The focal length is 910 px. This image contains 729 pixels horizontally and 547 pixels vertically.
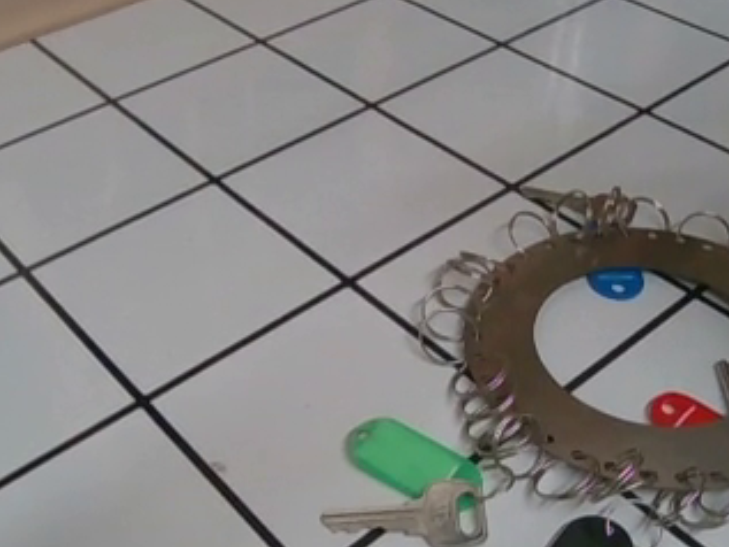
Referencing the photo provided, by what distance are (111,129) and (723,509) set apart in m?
0.344

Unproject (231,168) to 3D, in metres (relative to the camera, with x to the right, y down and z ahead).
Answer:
(-0.065, -0.050, 0.448)

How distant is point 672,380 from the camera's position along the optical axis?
13.18 inches

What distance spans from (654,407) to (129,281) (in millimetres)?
216

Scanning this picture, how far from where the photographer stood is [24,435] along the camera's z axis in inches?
12.69

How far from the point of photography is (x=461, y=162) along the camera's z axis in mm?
446

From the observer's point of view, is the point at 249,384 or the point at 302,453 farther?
the point at 249,384

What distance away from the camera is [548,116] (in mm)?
477

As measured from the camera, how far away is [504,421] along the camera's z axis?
0.317m

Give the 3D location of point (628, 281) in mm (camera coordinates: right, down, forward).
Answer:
(108, 4, 375)

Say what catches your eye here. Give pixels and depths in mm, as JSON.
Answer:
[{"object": "green key", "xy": [410, 460], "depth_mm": 305}]

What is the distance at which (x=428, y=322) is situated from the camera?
362 mm

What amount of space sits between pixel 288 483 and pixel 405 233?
0.464 ft

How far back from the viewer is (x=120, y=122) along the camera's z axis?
48.1cm

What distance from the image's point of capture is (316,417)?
0.326 meters

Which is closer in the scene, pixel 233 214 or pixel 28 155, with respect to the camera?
pixel 233 214

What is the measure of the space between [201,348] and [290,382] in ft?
0.133

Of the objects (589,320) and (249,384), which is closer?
(249,384)
